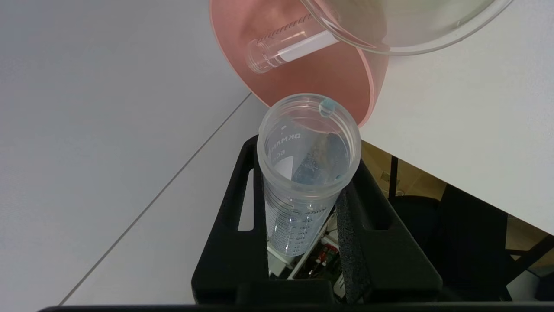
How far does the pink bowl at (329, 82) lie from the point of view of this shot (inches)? 10.5 inches.
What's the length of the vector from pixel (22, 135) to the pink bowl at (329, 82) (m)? 0.257 meters.
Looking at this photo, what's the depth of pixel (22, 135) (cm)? 21.3 centimeters.
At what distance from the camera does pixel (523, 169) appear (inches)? 9.6 inches.
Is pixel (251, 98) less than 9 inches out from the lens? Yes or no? No.
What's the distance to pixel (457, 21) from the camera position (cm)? 8.7 centimeters.
